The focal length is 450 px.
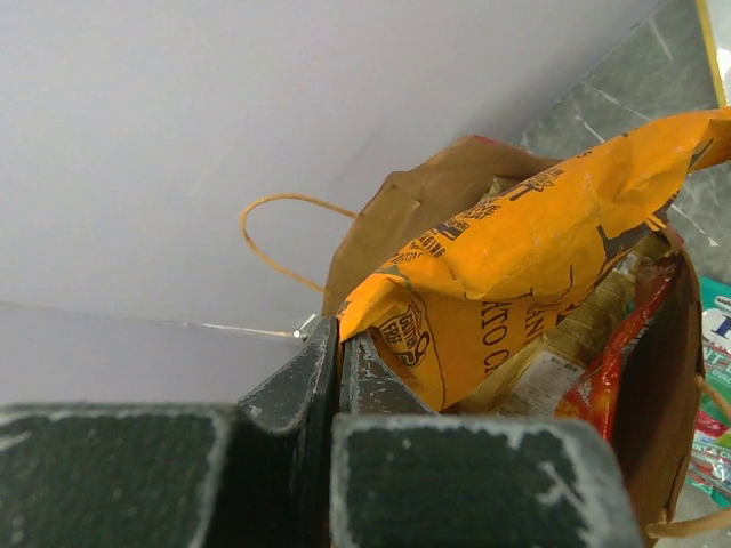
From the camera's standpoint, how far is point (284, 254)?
60.3 centimetres

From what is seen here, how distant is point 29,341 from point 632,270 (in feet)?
2.03

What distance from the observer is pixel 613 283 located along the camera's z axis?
0.45 meters

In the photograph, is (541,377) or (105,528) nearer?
(105,528)

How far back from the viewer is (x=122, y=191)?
1.400 feet

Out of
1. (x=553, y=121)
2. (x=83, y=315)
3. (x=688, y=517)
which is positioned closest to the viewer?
(x=688, y=517)

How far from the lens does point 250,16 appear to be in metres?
0.35

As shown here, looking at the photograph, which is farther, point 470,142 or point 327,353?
point 470,142

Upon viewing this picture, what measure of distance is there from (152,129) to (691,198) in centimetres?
52.6

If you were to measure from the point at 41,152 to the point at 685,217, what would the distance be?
1.982 ft

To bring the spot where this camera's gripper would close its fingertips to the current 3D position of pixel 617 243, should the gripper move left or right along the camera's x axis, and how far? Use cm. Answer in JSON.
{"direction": "right", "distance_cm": 8.5}

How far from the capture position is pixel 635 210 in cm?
14.8

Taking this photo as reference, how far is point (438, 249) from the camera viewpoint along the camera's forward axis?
0.481 ft

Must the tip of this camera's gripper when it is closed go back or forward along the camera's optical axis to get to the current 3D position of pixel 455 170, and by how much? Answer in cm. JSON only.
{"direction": "forward", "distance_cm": 23.0}

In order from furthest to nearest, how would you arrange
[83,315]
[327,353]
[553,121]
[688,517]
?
[553,121]
[83,315]
[688,517]
[327,353]

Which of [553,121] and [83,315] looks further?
[553,121]

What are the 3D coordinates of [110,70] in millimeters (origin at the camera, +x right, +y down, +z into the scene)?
(-196, -160, 342)

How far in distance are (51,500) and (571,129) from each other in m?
0.61

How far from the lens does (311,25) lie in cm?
37.6

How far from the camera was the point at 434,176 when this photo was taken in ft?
1.26

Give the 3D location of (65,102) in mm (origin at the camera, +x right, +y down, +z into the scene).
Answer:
(-234, -137, 347)

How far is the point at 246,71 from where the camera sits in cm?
38.5

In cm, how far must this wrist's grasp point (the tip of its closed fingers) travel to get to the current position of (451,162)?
25.5

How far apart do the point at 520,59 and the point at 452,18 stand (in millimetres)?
115

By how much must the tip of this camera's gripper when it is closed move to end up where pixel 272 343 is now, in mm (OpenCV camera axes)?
(-151, 89, 583)

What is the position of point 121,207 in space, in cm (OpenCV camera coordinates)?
(-24.0, -6.9, 44.0)

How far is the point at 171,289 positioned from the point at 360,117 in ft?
1.03
